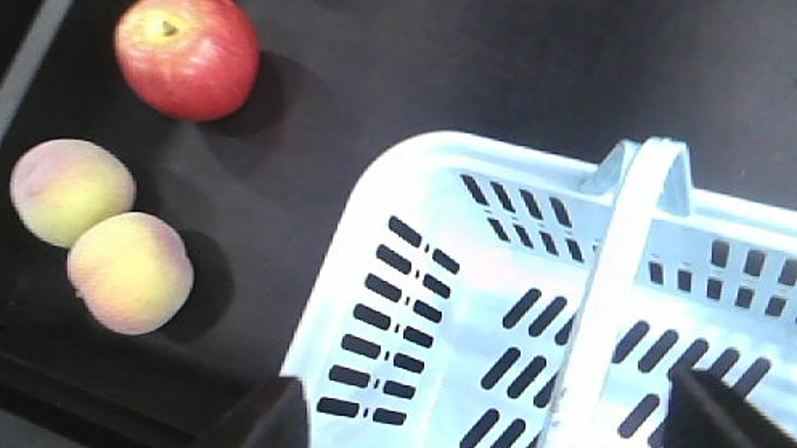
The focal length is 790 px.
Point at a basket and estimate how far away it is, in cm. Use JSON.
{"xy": [510, 297], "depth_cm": 51.0}
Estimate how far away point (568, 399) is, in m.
0.244
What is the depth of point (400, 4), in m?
0.604
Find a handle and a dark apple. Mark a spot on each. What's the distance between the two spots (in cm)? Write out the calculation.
Handle: pixel (656, 174), depth ≈ 26.0 cm
Dark apple: pixel (188, 52), depth ≈ 54.5 cm
Difference in the image plane ≈ 28.0 cm
Depth difference = 54.5 - 26.0 = 28.5 cm
Total distance = √(difference in the image plane² + depth difference²) = √(28.0² + 28.5²) = 40.0 cm
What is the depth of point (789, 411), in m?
0.448
